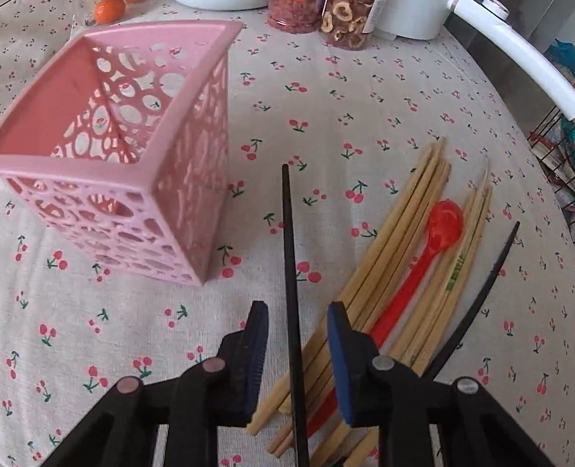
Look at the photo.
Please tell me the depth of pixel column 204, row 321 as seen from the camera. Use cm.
Its depth is about 13.3 cm.

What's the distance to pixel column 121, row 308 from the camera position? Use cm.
The camera is 12.8 cm from pixel column 121, row 308.

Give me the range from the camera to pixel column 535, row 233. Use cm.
Roughly 19.1 cm from the viewpoint.

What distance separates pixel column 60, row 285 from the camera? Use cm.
I'd estimate 12.6 cm.

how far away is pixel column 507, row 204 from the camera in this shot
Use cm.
Roughly 20.0 cm from the viewpoint.

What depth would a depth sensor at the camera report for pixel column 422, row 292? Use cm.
It's about 15.5 cm away.

